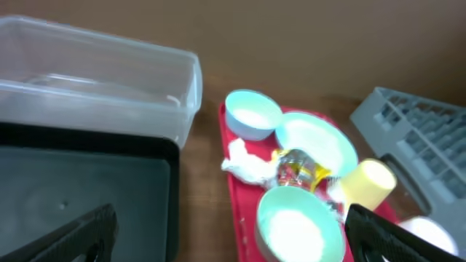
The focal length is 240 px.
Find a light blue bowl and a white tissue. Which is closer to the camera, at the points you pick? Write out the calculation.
Light blue bowl: at (255, 115), depth ~ 48.2 cm
White tissue: at (255, 171), depth ~ 36.2 cm
Comparison: 36.2 < 48.2
Closer to the camera: white tissue
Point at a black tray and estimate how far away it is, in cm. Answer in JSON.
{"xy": [28, 141], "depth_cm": 31.4}
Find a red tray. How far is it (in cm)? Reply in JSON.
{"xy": [246, 193], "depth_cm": 36.7}
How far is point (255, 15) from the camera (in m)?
0.53
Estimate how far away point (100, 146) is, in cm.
33.8
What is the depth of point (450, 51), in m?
0.66
